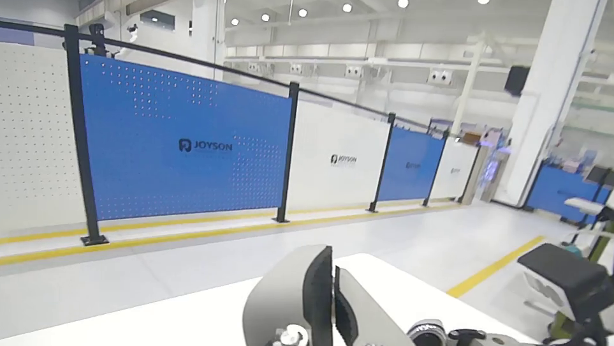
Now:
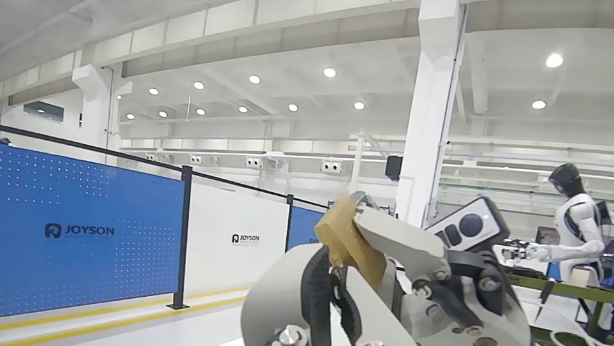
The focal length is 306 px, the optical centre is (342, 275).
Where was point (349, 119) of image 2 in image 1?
[469, 17]
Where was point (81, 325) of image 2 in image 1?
[206, 228]
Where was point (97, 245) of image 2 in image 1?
[218, 159]
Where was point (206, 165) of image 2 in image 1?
[306, 74]
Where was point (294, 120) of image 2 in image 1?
[402, 18]
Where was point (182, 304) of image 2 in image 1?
[284, 219]
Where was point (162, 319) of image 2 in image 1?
[267, 230]
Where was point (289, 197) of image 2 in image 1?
[391, 116]
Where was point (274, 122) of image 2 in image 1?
[380, 21]
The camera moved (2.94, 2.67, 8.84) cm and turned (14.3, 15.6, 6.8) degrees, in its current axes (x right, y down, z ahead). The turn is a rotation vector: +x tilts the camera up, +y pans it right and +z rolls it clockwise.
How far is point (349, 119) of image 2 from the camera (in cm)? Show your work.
In image 1: (469, 17)
Lens distortion: too large to triangulate
Depth by eye ≈ 624.1 cm
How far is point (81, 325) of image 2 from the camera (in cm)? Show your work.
In image 1: (206, 228)
Lens distortion: too large to triangulate
Depth by eye ≈ 182.1 cm
